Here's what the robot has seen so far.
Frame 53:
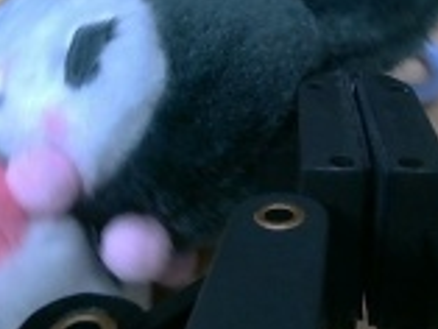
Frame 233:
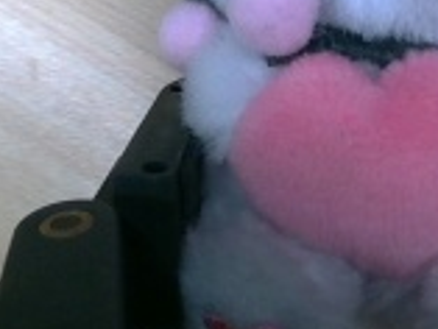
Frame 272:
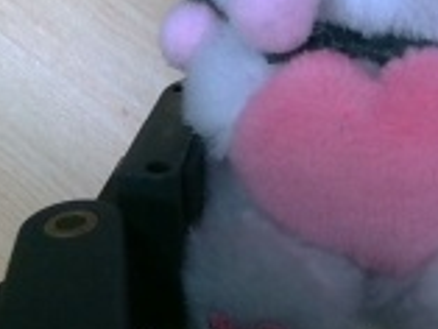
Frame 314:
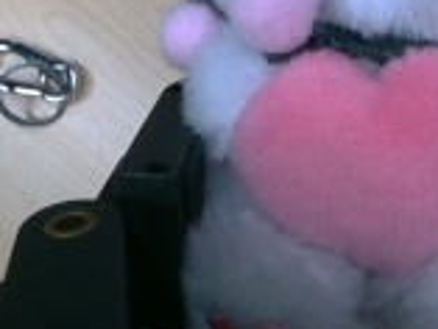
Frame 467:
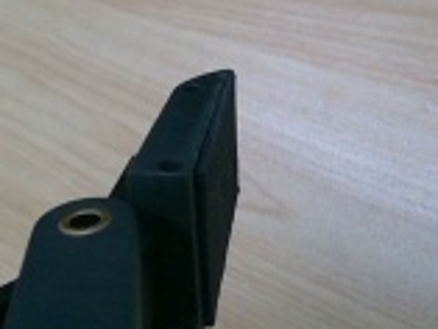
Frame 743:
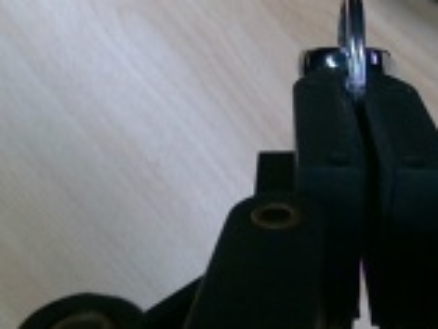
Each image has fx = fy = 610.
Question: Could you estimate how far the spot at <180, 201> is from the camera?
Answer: The camera is 0.259 m from the spot at <180, 201>.

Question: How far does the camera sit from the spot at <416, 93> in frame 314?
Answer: 0.067 m, roughly.

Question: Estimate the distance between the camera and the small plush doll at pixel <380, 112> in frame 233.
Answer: 0.066 m, roughly.

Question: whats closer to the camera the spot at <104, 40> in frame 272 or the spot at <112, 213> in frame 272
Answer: The spot at <112, 213> in frame 272 is closest.

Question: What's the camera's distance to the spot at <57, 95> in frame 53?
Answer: Roughly 0.104 m.

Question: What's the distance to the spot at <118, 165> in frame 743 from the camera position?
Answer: The depth is 0.263 m.

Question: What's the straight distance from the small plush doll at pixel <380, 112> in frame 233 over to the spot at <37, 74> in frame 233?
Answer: Just about 0.079 m.

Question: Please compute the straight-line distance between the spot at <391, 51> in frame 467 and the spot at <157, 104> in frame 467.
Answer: Estimated: 0.077 m.

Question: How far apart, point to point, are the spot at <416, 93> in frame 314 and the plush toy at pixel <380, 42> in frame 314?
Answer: ~0.009 m

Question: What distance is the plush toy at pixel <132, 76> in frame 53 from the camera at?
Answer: The depth is 0.101 m.

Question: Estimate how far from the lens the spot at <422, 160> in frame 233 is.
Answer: Maybe 0.064 m.

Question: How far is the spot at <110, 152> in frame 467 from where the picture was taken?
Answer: 0.197 m from the camera.

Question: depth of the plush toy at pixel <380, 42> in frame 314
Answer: Maybe 0.071 m.

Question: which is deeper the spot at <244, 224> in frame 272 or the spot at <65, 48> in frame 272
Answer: The more distant is the spot at <65, 48> in frame 272.

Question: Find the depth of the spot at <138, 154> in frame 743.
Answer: Approximately 0.260 m.

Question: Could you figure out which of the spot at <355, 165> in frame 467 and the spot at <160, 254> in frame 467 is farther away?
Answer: The spot at <355, 165> in frame 467 sits farther back.

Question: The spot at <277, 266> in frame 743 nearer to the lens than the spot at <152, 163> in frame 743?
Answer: Yes.

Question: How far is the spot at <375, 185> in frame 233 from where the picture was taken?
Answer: Roughly 0.066 m from the viewpoint.

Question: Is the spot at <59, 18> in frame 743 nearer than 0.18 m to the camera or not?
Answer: No.

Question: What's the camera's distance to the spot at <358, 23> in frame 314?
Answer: It's 0.070 m away.

